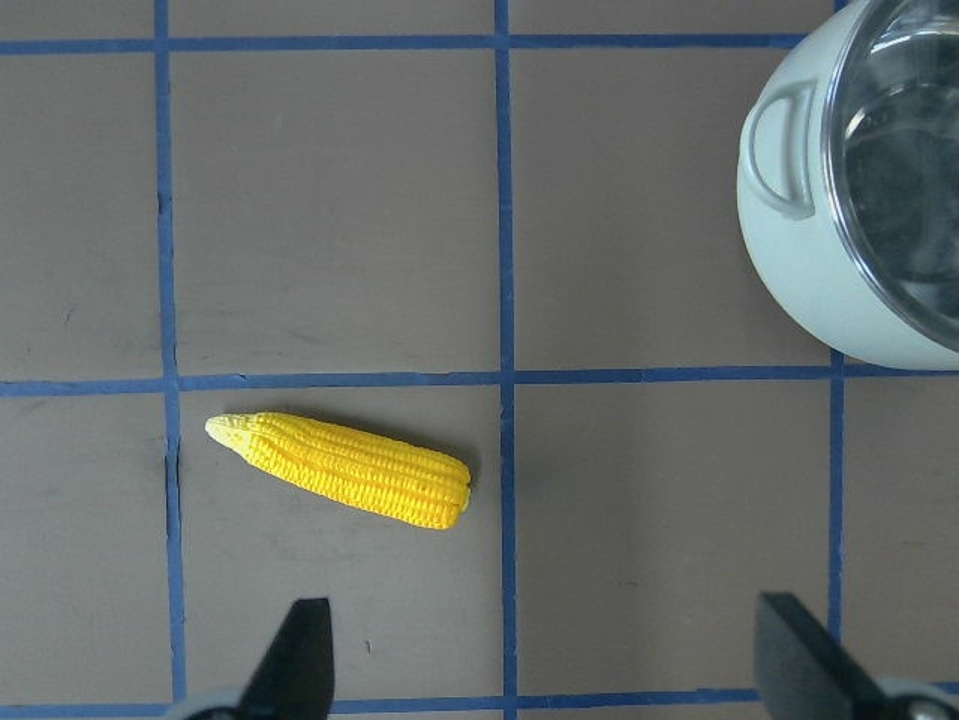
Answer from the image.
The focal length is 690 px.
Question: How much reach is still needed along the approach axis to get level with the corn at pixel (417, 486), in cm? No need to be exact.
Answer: 29 centimetres

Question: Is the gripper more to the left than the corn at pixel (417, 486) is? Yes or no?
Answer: No

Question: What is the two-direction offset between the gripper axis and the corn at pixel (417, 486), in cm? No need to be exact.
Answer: Left: 6 centimetres / down: 5 centimetres

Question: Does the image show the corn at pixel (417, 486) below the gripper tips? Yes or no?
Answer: No

